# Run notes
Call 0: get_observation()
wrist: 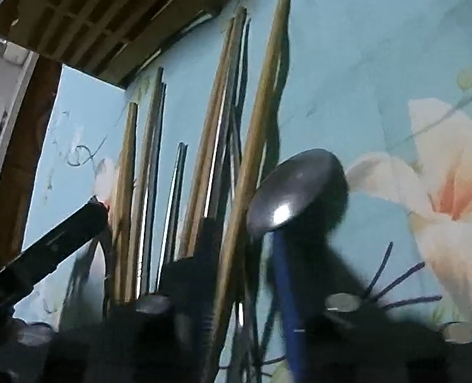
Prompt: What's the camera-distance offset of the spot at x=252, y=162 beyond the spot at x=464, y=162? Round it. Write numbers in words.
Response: Six centimetres.

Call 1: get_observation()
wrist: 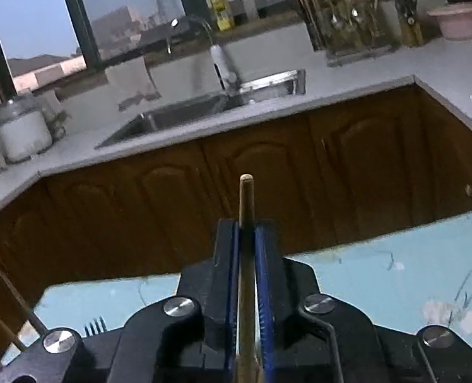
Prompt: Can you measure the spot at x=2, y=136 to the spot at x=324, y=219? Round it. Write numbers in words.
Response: One hundred fifty-three centimetres.

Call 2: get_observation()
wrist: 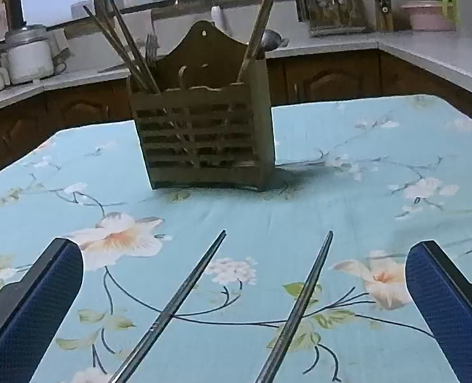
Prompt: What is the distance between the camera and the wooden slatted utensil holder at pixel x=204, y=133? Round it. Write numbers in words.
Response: Forty-one centimetres.

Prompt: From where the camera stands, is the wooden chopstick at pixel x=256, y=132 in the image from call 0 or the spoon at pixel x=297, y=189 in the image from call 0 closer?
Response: The spoon.

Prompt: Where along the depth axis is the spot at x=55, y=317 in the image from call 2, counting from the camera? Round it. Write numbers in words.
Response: Nine centimetres.

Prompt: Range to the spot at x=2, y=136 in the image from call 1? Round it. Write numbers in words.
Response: One hundred sixty-five centimetres.

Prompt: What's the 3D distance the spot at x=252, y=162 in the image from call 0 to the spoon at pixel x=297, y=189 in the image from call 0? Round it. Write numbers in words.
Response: Three centimetres.

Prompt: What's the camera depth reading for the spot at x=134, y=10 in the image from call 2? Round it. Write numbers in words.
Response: One hundred ninety-six centimetres.

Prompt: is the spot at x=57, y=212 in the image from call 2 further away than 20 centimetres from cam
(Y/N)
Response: Y.

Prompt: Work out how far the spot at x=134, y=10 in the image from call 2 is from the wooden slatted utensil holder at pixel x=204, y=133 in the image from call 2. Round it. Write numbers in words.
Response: One hundred eighty-nine centimetres.

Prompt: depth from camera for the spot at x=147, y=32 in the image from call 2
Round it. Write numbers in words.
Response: One hundred ninety-one centimetres.

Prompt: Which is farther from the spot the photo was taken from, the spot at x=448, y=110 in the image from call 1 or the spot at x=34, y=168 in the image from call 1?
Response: The spot at x=34, y=168 in the image from call 1.

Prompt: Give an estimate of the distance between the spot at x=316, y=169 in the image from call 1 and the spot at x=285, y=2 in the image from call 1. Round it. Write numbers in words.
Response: Eighty-six centimetres.

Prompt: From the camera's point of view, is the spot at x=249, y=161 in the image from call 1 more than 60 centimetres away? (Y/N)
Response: Y.

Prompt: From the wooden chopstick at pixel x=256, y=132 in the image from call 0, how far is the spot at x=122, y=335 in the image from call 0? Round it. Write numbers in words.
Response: Ten centimetres.

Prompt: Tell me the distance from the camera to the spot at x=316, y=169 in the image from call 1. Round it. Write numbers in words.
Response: One hundred twenty-four centimetres.

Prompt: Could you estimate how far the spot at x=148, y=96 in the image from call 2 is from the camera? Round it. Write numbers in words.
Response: Forty-two centimetres.

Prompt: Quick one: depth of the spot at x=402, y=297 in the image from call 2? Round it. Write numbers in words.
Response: Twenty-three centimetres.

